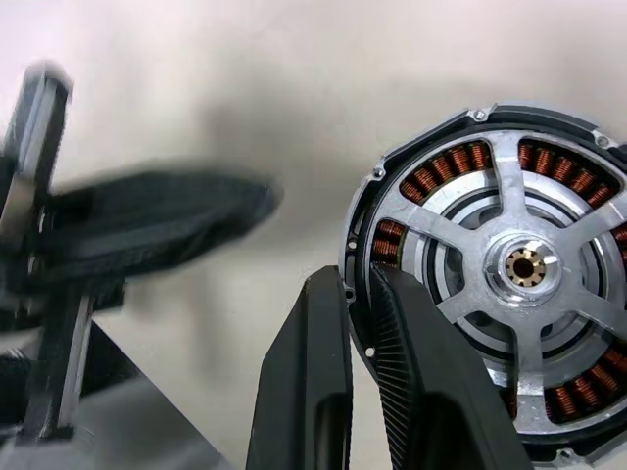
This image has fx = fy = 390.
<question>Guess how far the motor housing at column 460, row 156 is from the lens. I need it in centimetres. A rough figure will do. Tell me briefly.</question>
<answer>Roughly 10 centimetres from the viewpoint.</answer>
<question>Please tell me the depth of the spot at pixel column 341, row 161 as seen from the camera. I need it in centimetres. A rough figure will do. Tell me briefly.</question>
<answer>I'd say 15 centimetres.</answer>
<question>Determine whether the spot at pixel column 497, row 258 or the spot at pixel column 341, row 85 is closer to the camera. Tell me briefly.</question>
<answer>It's the spot at pixel column 497, row 258.</answer>
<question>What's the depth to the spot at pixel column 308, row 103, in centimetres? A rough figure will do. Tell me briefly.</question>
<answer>Depth: 16 centimetres.</answer>
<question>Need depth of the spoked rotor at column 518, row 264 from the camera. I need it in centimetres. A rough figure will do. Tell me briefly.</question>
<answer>About 9 centimetres.</answer>
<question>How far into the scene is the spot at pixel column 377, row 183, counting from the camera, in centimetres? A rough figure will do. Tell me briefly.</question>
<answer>10 centimetres, roughly.</answer>
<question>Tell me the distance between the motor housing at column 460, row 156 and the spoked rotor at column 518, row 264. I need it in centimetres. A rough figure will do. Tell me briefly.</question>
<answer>Around 3 centimetres.</answer>
